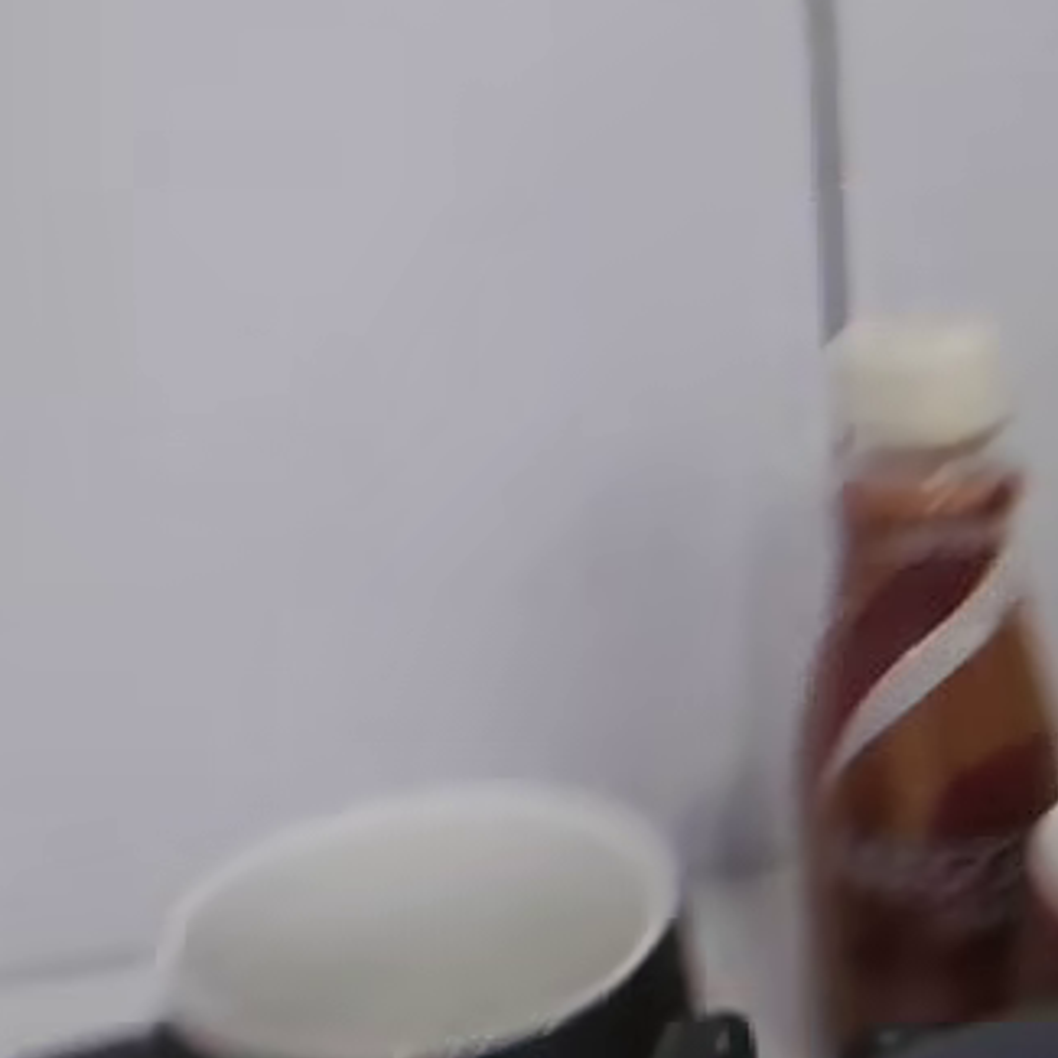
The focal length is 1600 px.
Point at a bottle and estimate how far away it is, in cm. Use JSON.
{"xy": [929, 730], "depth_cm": 30.6}
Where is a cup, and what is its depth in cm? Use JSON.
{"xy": [428, 988], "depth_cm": 28.6}
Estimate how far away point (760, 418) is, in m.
0.383
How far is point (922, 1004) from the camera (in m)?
0.323
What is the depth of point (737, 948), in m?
0.397
